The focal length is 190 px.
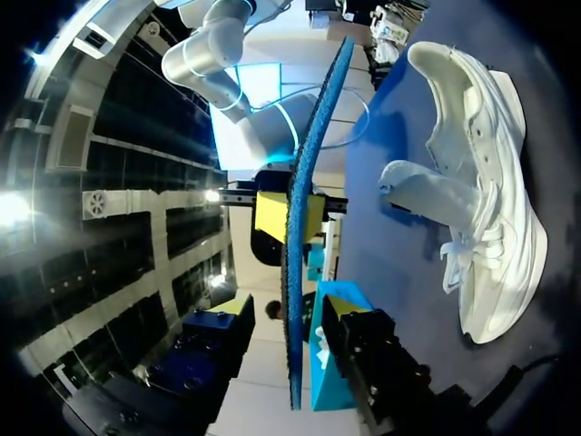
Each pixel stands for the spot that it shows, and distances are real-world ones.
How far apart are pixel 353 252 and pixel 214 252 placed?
5718 millimetres

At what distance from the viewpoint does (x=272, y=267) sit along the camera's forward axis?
266.4 centimetres

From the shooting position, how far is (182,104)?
372.1 centimetres

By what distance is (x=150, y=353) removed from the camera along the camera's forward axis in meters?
2.629

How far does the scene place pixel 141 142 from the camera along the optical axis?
2782 millimetres

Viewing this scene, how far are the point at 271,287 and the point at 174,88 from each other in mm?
5080

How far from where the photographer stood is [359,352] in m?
0.060

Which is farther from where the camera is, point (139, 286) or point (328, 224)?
point (139, 286)

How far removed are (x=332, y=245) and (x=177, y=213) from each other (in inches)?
156.81

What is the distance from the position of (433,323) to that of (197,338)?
1.036 feet

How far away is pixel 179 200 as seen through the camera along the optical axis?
13.793 feet

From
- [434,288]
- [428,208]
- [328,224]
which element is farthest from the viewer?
[328,224]

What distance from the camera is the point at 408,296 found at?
29.9cm

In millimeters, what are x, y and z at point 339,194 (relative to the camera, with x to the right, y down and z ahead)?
(616, -335, 2247)

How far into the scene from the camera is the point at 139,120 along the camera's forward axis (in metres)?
2.585

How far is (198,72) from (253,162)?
0.855 feet

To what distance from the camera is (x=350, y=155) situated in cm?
82.2

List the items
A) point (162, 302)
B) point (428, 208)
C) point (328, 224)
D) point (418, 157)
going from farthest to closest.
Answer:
point (162, 302) → point (328, 224) → point (418, 157) → point (428, 208)

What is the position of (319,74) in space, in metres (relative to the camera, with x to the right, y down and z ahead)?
(0.381, -1.864, 1.879)

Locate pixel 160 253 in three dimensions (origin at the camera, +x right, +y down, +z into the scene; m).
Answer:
(-2.905, 0.706, 3.598)

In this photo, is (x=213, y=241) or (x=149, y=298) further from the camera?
(x=213, y=241)

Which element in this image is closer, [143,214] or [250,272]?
[250,272]

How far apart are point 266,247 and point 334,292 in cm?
44.3
